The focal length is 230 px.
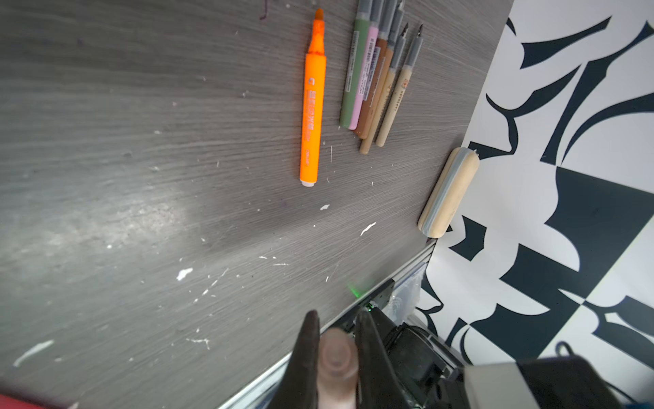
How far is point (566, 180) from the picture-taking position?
0.431 m

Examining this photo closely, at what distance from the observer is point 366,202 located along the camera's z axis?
312 mm

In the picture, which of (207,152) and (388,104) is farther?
(388,104)

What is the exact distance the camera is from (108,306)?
5.72 inches

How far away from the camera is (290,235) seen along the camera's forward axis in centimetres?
23.3

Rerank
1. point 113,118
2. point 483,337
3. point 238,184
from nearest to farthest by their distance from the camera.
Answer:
point 113,118 → point 238,184 → point 483,337

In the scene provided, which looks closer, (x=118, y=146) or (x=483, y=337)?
(x=118, y=146)

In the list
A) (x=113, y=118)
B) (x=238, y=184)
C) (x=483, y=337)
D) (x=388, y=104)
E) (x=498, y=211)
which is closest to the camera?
(x=113, y=118)

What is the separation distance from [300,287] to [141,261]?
0.170 metres

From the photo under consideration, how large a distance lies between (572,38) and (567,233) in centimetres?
33.0

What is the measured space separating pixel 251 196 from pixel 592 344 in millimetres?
688

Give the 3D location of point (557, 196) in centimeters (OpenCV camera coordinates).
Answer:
(43.2, 0.2, 44.4)

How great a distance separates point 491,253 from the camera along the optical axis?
0.547 m

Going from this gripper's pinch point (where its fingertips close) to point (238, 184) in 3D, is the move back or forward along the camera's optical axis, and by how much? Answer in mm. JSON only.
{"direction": "forward", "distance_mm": 79}

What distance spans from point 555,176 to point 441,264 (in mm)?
322

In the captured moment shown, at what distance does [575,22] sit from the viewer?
0.387 metres

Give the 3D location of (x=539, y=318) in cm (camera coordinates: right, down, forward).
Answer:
(44.9, 25.4, 50.3)

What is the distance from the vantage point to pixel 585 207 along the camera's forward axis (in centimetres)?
41.9

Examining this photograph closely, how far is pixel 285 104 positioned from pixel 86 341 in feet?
0.641

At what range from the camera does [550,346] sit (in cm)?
50.0

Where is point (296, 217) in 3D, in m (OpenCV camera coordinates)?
(-0.039, 0.021, 0.230)

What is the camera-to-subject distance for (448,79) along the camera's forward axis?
0.336m

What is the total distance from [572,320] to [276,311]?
1.950 feet

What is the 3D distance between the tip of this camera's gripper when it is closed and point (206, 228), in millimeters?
125

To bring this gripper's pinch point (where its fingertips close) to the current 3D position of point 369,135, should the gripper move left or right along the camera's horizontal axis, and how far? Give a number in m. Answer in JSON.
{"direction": "right", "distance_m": 0.037}

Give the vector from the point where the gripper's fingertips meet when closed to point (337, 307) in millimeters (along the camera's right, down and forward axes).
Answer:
(5, 121, 282)

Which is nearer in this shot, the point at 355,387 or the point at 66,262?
the point at 355,387
